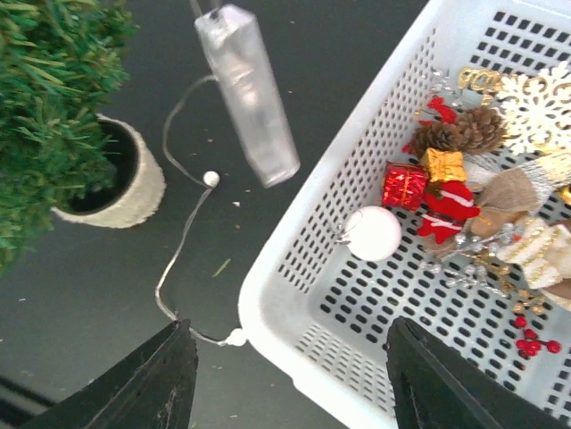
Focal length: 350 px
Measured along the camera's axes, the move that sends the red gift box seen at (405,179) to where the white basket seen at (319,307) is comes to 7 centimeters to the left, 12 centimeters down and 2 centimeters forward.
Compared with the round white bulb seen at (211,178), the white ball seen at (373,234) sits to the right in the photo.
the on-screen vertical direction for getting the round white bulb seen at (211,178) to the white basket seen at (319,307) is down
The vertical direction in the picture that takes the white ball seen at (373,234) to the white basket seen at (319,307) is down.
